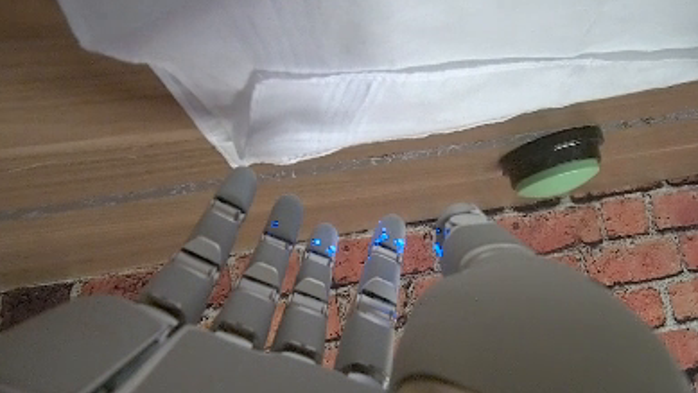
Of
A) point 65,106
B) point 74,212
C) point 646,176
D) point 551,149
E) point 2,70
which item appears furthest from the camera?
point 646,176

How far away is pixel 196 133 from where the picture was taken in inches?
9.06

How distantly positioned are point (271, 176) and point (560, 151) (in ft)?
0.814

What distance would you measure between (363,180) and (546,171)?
0.525 ft

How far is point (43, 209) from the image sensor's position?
27.8cm

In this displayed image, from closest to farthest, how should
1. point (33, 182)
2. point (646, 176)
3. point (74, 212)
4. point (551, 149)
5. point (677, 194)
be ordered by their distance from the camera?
point (33, 182) < point (74, 212) < point (551, 149) < point (646, 176) < point (677, 194)

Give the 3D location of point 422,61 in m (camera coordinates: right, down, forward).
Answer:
(0.036, -0.060, 0.211)

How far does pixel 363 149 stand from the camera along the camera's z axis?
305mm

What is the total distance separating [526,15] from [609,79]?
0.363 feet

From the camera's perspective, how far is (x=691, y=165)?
0.622m

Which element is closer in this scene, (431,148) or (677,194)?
(431,148)

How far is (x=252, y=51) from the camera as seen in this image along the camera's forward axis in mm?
173

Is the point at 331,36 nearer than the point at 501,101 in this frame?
Yes

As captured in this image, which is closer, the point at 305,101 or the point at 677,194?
the point at 305,101

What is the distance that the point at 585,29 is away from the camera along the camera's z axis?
0.212m

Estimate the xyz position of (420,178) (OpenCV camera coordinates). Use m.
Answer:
(0.069, -0.014, 0.399)

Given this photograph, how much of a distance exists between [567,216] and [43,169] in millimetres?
681

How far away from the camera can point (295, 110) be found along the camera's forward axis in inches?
8.44

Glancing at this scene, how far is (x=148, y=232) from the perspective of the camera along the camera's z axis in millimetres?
382

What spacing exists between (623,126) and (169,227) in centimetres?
42.7

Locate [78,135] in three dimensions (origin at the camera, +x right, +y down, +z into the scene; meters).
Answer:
(-0.140, -0.028, 0.206)

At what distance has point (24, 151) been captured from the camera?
20.8 centimetres

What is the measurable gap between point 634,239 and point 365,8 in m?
0.698
